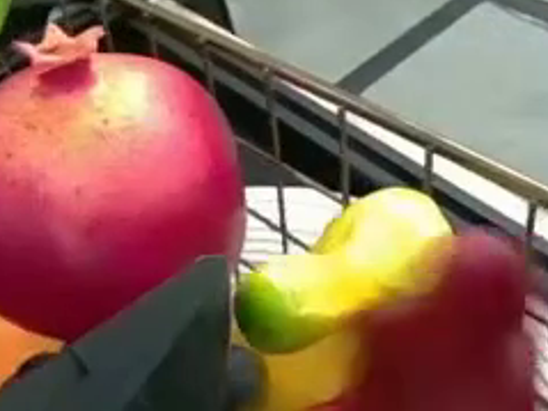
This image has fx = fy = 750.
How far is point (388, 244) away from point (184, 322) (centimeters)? 5.7
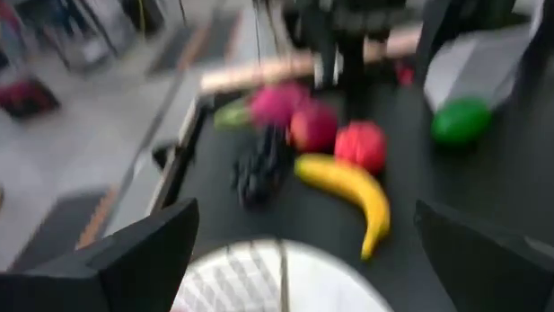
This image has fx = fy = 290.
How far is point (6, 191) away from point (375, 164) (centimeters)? 283.1
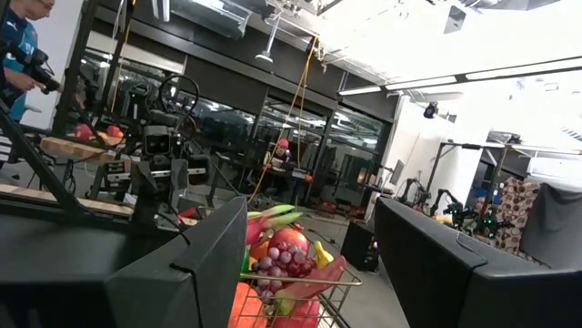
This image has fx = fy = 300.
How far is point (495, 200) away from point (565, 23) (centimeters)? 193.4
